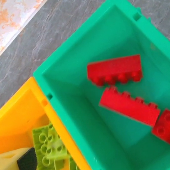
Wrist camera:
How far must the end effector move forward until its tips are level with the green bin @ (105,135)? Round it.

0.08 metres.

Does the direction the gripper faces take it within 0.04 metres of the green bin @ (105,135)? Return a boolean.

False

